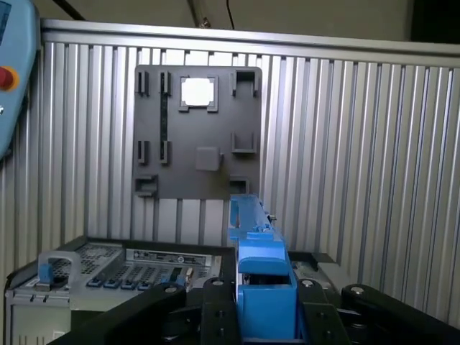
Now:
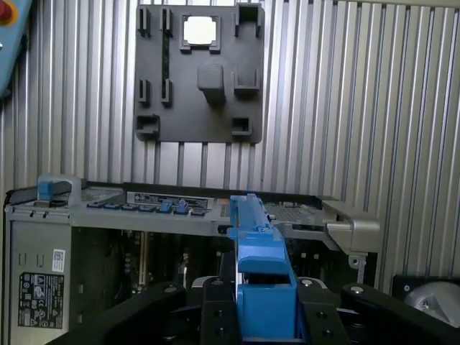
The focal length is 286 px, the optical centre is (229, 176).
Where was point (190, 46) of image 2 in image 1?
[188, 107]
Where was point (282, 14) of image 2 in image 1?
[280, 71]
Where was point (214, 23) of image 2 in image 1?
[212, 84]
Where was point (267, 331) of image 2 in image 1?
on the gripper
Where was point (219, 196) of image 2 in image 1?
[217, 253]
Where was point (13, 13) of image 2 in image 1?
[14, 79]
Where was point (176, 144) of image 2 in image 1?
[174, 200]
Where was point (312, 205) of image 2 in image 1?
[308, 263]
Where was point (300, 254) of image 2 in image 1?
hidden
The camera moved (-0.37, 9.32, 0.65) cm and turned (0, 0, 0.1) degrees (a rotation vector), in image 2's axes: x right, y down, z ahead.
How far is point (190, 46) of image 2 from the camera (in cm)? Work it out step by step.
Match in image 1: (188, 107)
Lens distortion: small
Without the rotation = (188, 107) rotated by (0, 0, -0.1) degrees = (188, 107)
Disparity in y = 107 - 46 = 61 px
Pixels from centre = 107 - 176 = -69 px
Depth = (focal length * move down - pixels from centre * move ahead) / disparity = (286 * 9.32 - (-69) * 0.65) / 61 = (2665.52 - (-44.85)) / 61 = 2710.37 / 61 = 44.4 cm
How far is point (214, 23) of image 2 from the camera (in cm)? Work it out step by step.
Match in image 1: (212, 84)
Lens distortion: small
Without the rotation = (212, 84) rotated by (0, 0, -0.1) degrees = (212, 84)
Disparity in y = 84 - 23 = 61 px
Pixels from centre = 84 - 176 = -92 px
Depth = (focal length * move down - pixels from centre * move ahead) / disparity = (286 * 9.32 - (-92) * 0.65) / 61 = (2665.52 - (-59.8)) / 61 = 2725.32 / 61 = 44.7 cm
